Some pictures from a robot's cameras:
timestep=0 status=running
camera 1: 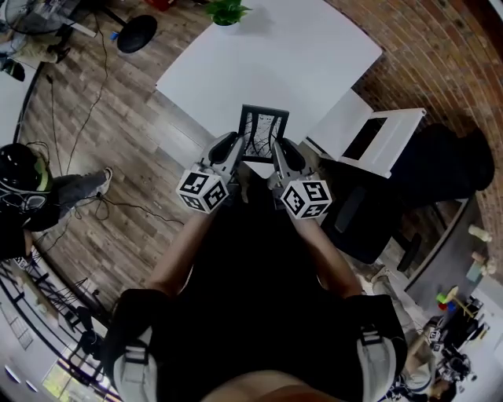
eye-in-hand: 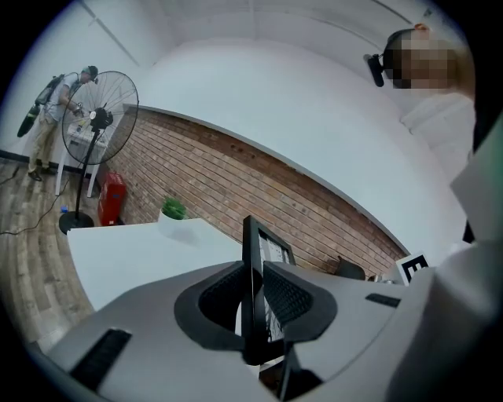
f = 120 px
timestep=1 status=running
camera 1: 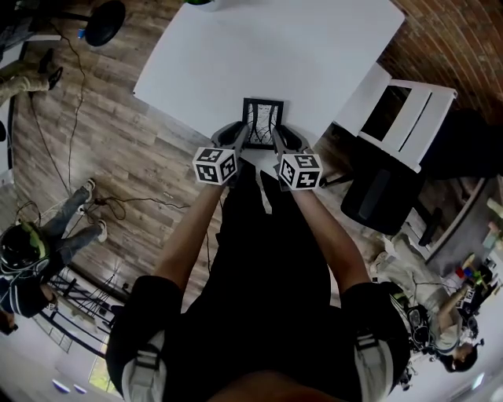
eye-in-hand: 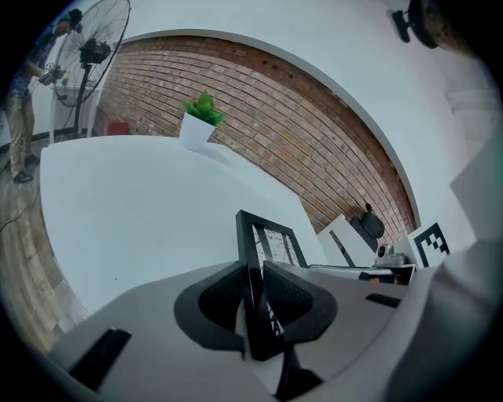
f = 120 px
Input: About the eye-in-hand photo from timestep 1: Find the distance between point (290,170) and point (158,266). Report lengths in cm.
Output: Roughly 77.5 centimetres.
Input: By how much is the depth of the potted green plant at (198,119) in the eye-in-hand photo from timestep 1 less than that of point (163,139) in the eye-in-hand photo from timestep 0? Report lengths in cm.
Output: 69.2 centimetres.
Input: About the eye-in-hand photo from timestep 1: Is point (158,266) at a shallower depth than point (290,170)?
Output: Yep.
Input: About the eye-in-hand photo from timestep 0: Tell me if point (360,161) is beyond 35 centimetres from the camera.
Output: Yep.
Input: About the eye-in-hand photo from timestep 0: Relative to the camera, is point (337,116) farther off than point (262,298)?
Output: Yep.
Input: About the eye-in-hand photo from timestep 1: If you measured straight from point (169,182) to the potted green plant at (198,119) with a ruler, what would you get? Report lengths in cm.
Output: Roughly 21.7 centimetres.
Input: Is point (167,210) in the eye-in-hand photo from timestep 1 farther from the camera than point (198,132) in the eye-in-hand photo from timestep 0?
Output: Nope.
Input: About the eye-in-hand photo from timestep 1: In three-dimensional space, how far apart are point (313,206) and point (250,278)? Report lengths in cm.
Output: Roughly 82.7 centimetres.
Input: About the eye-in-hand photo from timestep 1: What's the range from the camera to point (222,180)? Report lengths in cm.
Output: Roughly 29.0 centimetres.
